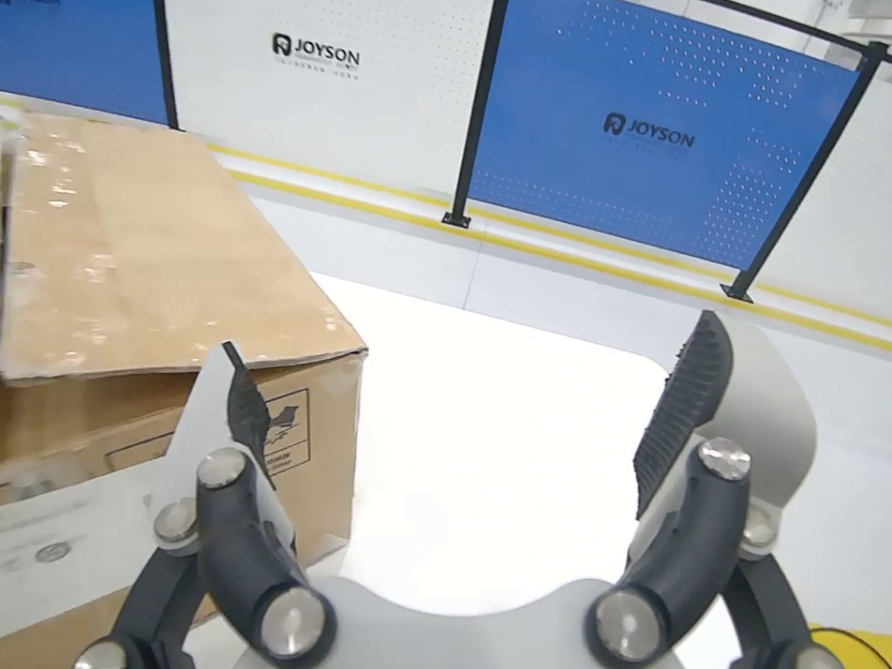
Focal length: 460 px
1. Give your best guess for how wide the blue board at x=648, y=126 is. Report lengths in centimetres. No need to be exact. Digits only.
95
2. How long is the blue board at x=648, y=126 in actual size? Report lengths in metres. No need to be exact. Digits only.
1.42
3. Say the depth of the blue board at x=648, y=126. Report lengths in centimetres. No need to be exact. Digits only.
194
